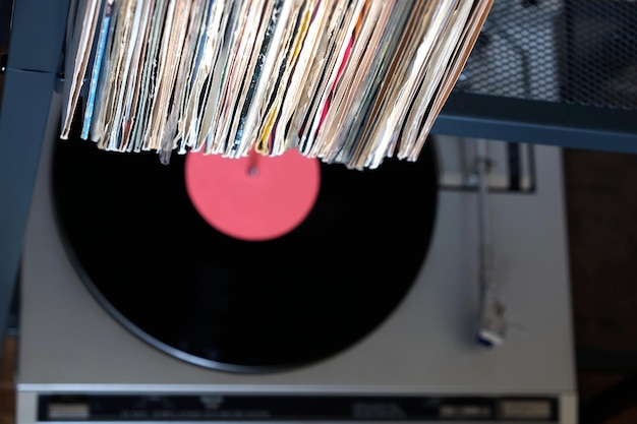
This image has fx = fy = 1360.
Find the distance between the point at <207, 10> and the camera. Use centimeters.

70.0cm

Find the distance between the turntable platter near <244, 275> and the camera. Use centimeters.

103.4cm

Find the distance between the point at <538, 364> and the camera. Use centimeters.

109.7cm

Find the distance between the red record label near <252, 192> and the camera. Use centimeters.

108.3cm

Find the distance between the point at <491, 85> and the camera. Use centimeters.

83.7cm

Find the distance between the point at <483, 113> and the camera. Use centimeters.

78.9cm

